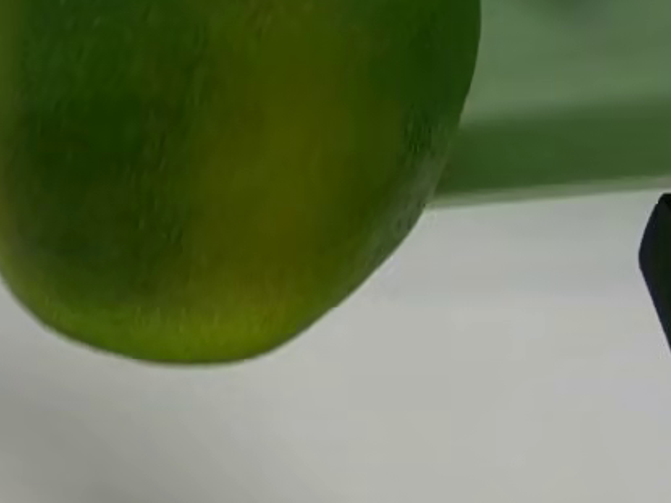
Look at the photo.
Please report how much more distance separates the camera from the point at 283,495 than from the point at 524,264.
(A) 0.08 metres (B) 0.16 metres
A
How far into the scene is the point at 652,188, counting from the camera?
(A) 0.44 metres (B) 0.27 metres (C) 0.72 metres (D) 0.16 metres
D
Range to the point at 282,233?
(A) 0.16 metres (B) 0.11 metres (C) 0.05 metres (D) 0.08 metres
B
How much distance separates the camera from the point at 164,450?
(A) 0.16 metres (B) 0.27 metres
B
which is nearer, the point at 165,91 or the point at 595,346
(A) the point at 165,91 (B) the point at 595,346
A
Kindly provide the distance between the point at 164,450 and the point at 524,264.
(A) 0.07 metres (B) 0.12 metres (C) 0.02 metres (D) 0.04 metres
B
